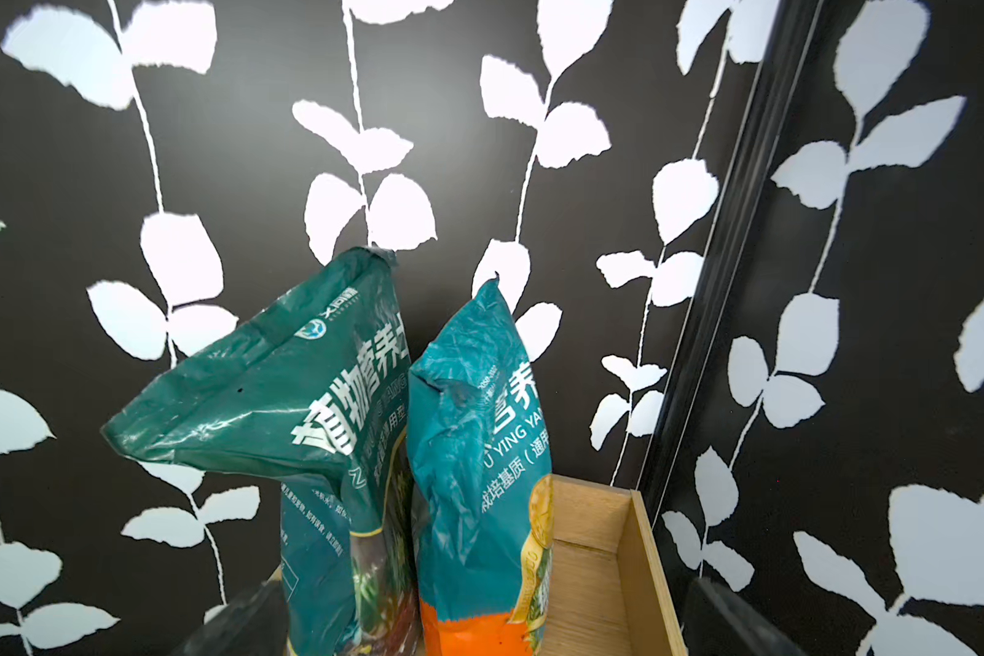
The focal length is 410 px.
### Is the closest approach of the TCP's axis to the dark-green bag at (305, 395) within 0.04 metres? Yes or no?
No.

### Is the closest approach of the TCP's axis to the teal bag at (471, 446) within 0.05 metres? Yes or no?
No.

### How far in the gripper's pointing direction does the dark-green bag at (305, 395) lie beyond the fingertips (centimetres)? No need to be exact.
12 centimetres.

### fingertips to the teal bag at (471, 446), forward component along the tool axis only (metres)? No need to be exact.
0.14 metres.

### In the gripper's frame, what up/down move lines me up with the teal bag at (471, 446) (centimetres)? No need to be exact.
Down by 6 centimetres.

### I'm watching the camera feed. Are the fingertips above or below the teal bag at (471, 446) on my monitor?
Below.

